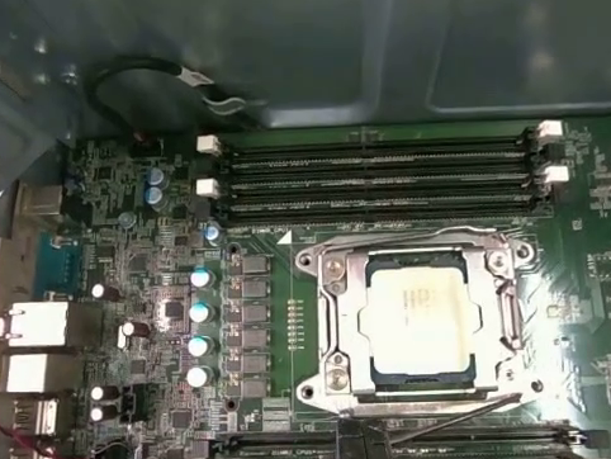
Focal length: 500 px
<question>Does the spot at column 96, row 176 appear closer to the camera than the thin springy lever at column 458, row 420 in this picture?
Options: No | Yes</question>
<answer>No</answer>
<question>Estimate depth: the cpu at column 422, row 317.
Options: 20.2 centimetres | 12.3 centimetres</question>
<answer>20.2 centimetres</answer>
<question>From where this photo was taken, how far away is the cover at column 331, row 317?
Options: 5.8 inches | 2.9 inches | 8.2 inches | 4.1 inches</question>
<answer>8.2 inches</answer>
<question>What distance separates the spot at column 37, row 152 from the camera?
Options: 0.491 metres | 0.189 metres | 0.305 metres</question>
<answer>0.189 metres</answer>
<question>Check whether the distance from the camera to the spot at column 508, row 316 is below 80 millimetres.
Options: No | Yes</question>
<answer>No</answer>
